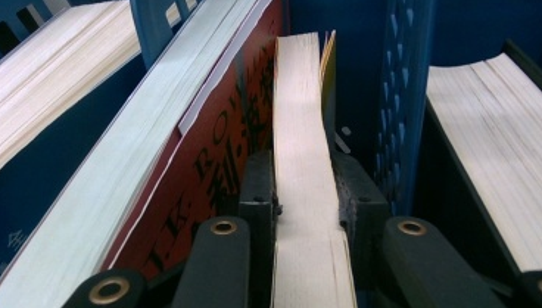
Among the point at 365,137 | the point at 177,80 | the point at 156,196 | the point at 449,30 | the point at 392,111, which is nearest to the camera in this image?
the point at 156,196

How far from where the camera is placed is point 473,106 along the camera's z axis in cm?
11.6

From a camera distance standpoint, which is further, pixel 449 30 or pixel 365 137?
pixel 365 137

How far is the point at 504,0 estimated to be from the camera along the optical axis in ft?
0.491

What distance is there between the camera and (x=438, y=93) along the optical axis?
123mm

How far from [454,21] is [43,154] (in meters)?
0.183

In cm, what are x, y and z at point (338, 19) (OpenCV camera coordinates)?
(3.5, -7.1, 16.9)

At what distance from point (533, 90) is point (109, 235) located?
0.141 meters

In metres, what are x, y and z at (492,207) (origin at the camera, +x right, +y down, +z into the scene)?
(0.060, 0.014, 0.086)

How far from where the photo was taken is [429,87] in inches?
4.98

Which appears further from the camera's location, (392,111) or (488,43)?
(488,43)

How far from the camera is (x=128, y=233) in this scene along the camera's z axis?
0.198 ft

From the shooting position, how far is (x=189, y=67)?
0.096 meters

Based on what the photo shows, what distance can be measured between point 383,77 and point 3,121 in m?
0.163

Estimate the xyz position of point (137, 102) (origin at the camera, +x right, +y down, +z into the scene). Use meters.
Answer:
(-0.036, -0.014, 0.086)

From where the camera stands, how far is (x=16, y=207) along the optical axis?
0.085m

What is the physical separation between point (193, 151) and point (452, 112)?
0.092m

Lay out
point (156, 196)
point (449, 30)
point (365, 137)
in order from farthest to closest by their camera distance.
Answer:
point (365, 137) → point (449, 30) → point (156, 196)

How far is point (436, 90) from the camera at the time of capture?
124 mm

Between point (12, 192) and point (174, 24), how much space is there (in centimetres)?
7.6

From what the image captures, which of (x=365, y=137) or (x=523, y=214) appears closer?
(x=523, y=214)

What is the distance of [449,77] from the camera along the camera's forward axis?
130mm

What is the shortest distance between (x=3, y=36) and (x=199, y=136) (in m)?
0.119
